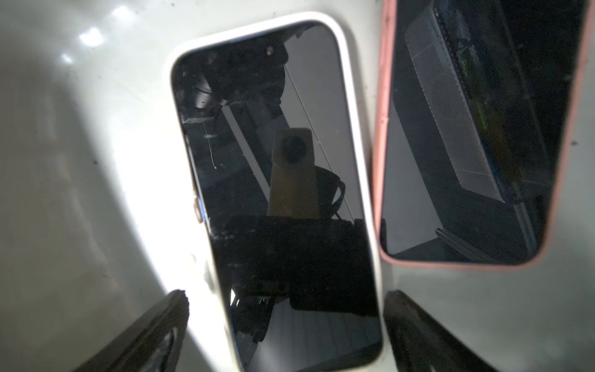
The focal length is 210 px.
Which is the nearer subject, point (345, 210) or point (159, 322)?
point (159, 322)

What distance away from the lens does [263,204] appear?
98 mm

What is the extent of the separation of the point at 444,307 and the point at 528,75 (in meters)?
0.102

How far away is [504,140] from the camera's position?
0.272ft

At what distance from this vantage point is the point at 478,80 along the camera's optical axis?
3.20 inches

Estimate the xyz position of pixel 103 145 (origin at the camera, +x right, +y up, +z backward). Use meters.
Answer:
(-0.091, 0.017, -0.102)

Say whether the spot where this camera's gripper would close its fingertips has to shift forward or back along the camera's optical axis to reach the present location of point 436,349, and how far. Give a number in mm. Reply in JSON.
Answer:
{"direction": "back", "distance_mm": 26}

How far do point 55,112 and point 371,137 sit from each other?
151 millimetres

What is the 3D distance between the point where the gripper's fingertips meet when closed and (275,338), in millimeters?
24

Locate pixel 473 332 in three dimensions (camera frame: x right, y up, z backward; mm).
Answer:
(95, -72, -108)

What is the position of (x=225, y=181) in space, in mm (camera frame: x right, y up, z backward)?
(-30, 0, -98)

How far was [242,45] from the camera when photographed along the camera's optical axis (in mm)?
91

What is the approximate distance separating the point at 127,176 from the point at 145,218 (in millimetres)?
21

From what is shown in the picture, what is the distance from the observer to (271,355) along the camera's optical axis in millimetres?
103

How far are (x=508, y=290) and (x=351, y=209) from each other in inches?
3.47

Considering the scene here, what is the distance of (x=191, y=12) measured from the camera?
0.095m

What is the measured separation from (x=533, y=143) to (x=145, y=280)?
188mm

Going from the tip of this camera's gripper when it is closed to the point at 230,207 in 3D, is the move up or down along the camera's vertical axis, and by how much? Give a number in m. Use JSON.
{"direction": "up", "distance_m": 0.040}

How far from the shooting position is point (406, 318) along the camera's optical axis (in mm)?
85

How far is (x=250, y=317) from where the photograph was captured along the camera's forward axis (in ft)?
0.338

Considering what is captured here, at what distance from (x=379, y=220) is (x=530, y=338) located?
102mm

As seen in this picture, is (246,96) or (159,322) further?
(246,96)

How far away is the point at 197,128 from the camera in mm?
96

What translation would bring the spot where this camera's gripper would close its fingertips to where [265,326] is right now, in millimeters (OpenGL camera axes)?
(-12, -16, -8)

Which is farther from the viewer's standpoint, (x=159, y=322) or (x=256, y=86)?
(x=256, y=86)
